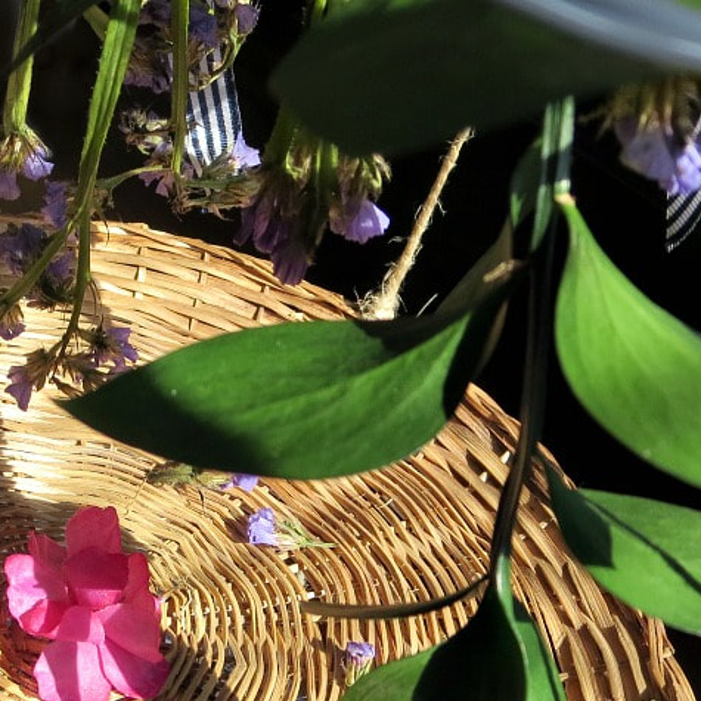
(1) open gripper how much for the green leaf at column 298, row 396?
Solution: I'd say 1.2in.
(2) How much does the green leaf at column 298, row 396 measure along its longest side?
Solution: My estimate is 3.1in.
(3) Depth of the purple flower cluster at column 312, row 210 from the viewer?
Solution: I'd estimate 14.1in.
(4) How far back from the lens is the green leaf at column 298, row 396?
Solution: Approximately 12.4in.
